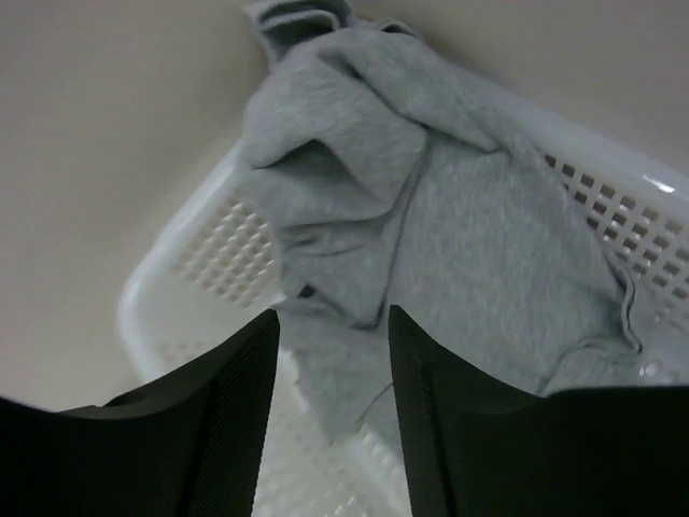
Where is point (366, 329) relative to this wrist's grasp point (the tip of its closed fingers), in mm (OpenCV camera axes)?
(19, 26, 139)

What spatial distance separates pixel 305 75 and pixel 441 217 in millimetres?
115

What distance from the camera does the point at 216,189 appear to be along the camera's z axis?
0.277m

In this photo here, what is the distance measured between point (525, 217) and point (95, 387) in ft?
1.120

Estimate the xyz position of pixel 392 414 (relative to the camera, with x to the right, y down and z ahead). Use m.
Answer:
(0.031, 0.102, 0.285)

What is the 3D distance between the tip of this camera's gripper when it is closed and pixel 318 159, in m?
0.135

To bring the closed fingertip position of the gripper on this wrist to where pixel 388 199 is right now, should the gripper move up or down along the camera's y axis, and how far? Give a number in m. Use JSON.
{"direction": "up", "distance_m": 0.056}

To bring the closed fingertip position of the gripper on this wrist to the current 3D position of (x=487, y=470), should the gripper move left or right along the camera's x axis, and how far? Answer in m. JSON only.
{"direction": "right", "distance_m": 0.023}

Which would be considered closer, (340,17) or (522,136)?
(522,136)

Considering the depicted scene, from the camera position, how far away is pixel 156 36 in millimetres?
208

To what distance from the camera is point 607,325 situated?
0.244 m

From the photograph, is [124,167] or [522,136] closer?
[522,136]

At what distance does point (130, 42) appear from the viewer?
203mm

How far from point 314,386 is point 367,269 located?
0.299ft

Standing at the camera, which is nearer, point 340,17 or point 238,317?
point 340,17

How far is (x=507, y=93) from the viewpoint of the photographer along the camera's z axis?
219 mm

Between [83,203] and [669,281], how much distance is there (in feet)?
1.036

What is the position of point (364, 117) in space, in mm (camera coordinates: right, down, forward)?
(10, -78, 229)

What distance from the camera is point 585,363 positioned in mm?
246

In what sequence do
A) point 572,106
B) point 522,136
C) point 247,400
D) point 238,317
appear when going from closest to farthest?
1. point 247,400
2. point 572,106
3. point 522,136
4. point 238,317

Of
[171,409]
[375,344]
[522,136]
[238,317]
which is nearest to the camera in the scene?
[171,409]

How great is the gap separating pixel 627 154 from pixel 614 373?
0.423ft

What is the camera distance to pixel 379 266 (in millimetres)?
276

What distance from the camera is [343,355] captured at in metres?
0.290

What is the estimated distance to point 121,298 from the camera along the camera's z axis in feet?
0.952

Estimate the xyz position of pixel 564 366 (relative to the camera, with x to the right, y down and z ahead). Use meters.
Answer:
(0.129, 0.062, 0.249)

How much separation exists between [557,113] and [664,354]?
0.148 meters
